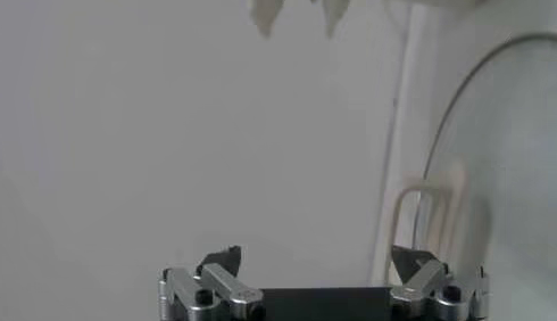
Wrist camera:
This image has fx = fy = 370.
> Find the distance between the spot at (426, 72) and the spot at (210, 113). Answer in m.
0.352 m
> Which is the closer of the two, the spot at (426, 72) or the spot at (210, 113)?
The spot at (426, 72)
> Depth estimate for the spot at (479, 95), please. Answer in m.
0.281 m
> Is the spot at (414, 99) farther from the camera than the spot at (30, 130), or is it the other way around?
The spot at (30, 130)
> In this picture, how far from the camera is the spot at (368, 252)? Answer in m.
0.622 m
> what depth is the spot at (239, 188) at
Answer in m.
0.642 m
